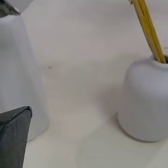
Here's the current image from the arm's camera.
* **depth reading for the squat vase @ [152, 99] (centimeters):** 23.7
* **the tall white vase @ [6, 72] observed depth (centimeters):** 22.4
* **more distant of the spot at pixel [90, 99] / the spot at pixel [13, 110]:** spot at pixel [90, 99]
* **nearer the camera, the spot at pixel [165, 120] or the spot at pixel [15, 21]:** spot at pixel [15, 21]
